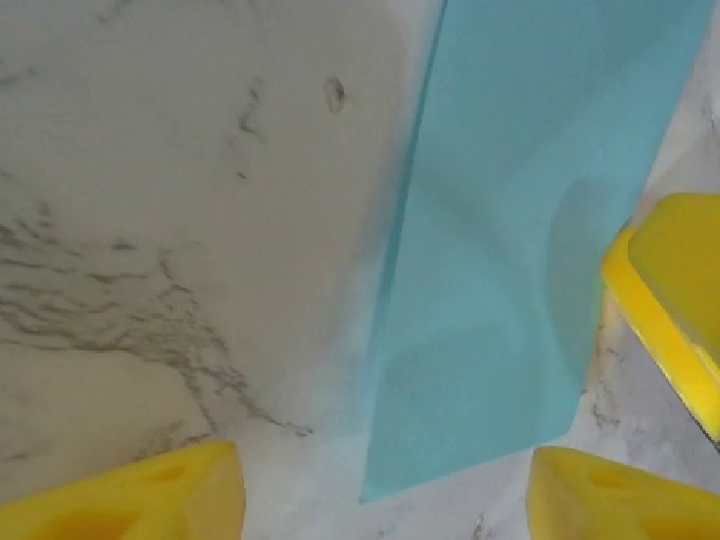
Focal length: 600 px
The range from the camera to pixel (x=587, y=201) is 15.5 centimetres.
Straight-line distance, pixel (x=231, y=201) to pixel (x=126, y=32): 2.6 centimetres.
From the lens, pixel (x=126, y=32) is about 7.4 centimetres away.
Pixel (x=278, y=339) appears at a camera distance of 10.2 centimetres.
